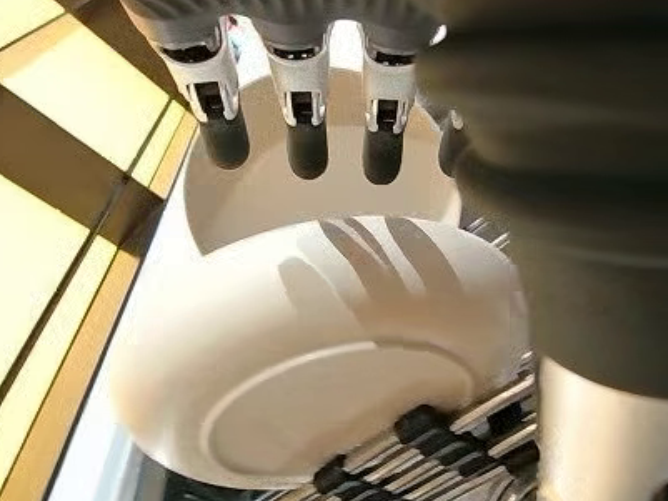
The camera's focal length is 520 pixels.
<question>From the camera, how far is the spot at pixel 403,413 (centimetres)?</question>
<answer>Looks like 24.4 centimetres.</answer>
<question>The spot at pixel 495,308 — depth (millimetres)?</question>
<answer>219 millimetres, roughly.</answer>
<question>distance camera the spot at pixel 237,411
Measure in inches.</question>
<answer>Estimated at 8.4 inches.</answer>
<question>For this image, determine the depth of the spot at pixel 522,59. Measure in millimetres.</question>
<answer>Around 54 millimetres.</answer>
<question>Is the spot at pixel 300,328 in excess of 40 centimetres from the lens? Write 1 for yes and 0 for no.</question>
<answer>0</answer>
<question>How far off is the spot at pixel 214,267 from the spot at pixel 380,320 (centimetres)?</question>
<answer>6.8 centimetres or so.</answer>
